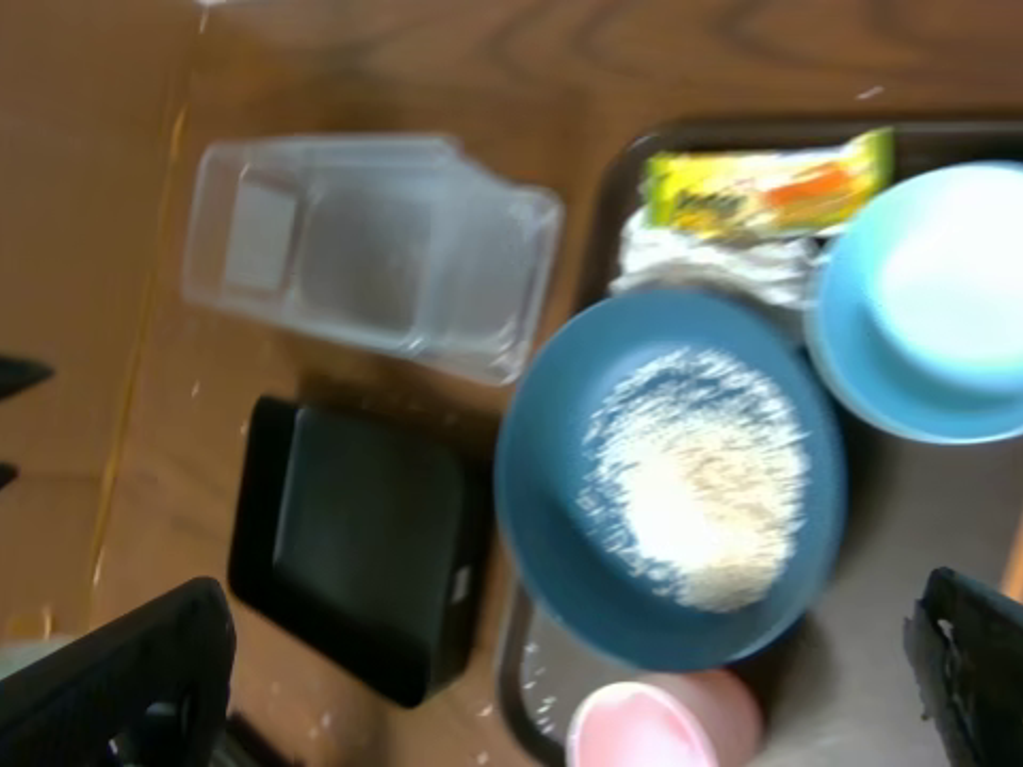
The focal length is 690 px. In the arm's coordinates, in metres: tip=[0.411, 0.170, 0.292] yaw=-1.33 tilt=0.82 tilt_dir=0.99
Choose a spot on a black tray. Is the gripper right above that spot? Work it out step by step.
Black tray: at (938, 497)
Where the gripper would land: (926, 523)
Offset right in the picture ≈ 0.006 m
Offset up in the picture ≈ 0.013 m
Picture right, in the arm's axes = (cos(yaw), sin(yaw)) = (cos(-1.33), sin(-1.33)) = (0.238, -0.971)
Picture up, in the arm's axes = (-sin(yaw), cos(yaw)) = (0.971, 0.238)
Move = offset right × picture right + offset up × picture up = 0.006 × (0.238, -0.971) + 0.013 × (0.971, 0.238) = (0.014, -0.003) m
New position = tip + move = (0.411, 0.170) + (0.014, -0.003) = (0.425, 0.167) m
Length of the move = √(0.014² + (-0.003)²) = 0.014 m
Lined up (within 0.02 m)? 0.014 < 0.02, so yes
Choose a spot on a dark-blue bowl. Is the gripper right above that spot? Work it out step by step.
Dark-blue bowl: at (668, 638)
Where the gripper would land: (926, 523)
Offset right in the picture ≈ -0.128 m
Offset up in the picture ≈ -0.067 m
Picture right, in the arm's axes = (cos(yaw), sin(yaw)) = (cos(-1.33), sin(-1.33)) = (0.238, -0.971)
Picture up, in the arm's axes = (-sin(yaw), cos(yaw)) = (0.971, 0.238)
Move = offset right × picture right + offset up × picture up = -0.128 × (0.238, -0.971) + (-0.067) × (0.971, 0.238) = (-0.096, 0.108) m
New position = tip + move = (0.411, 0.170) + (-0.096, 0.108) = (0.315, 0.278) m
Length of the move = √((-0.096)² + 0.108²) = 0.144 m
Lined up (within 0.02 m)? 0.144 ≥ 0.02, so no
